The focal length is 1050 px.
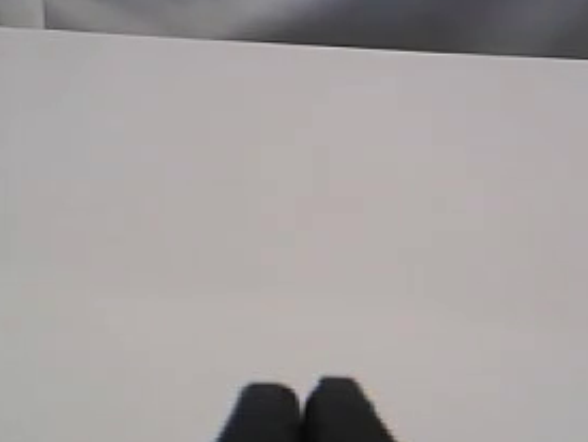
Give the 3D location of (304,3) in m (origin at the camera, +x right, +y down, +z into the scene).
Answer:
(0.009, -0.174, 0.839)

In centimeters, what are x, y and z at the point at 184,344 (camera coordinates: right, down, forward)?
(-4.3, 4.9, 41.5)

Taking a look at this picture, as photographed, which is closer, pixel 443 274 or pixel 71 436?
pixel 71 436

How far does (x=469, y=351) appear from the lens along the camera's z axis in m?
0.41

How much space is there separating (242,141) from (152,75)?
9.3 cm

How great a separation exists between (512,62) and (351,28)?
0.779ft

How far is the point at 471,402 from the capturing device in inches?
15.35

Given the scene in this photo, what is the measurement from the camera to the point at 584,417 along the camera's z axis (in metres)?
0.38

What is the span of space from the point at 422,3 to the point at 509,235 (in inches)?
16.31

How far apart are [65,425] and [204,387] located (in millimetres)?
52

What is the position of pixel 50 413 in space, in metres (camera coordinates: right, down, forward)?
(-0.088, 0.070, 0.382)

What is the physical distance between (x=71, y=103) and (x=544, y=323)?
29.1 centimetres

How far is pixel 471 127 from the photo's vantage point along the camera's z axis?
1.889ft

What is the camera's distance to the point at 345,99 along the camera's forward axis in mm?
598

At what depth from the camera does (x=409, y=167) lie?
1.760 feet

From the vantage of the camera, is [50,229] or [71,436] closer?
[71,436]

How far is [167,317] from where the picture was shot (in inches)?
16.90

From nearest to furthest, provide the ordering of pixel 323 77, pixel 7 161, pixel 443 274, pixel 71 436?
1. pixel 71 436
2. pixel 443 274
3. pixel 7 161
4. pixel 323 77

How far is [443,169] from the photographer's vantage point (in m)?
0.54

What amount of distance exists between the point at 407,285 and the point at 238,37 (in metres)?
0.43

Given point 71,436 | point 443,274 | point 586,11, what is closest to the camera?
point 71,436

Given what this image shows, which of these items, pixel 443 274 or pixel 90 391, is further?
pixel 443 274

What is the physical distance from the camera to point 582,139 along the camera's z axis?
56.5 centimetres
